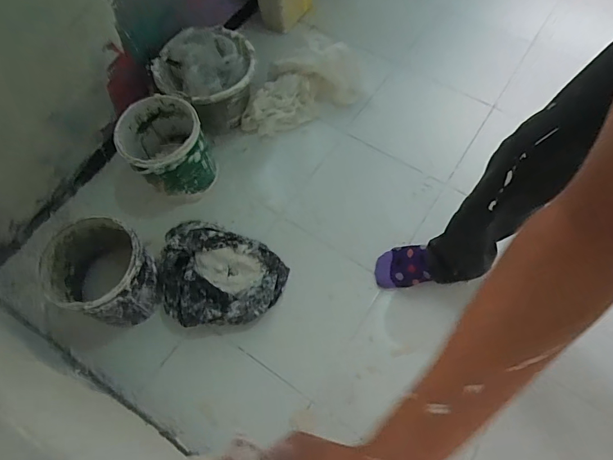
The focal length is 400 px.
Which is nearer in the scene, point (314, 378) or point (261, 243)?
point (314, 378)

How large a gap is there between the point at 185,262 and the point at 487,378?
2.521 ft

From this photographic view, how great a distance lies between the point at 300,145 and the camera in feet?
3.518

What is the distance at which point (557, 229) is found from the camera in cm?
28.7

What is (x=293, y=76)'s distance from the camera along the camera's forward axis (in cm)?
106.0

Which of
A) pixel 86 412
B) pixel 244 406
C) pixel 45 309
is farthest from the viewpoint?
pixel 45 309

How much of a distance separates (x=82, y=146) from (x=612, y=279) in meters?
1.162

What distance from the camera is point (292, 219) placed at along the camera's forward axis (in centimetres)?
102.1

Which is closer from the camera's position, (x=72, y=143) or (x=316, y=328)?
(x=316, y=328)

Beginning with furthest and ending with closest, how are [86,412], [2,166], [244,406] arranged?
1. [2,166]
2. [244,406]
3. [86,412]

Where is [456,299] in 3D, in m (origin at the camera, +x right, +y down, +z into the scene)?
(0.313, 0.145, 0.838)

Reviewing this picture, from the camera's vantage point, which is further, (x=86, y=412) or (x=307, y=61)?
(x=307, y=61)

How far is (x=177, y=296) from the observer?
0.838 metres

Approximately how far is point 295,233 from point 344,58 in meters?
0.493

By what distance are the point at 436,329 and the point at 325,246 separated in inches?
12.54

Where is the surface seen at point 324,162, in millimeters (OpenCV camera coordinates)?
(49, -178, 1065)

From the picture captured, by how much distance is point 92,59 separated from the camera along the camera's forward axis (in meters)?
1.052

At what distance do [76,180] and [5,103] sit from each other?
0.799 ft

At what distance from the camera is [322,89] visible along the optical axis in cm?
108.2

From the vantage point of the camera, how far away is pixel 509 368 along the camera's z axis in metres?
0.276

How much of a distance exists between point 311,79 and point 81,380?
0.863 m

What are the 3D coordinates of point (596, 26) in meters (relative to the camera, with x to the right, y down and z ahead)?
(0.995, -0.696, 1.373)

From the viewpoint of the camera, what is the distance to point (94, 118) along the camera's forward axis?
1.038 meters
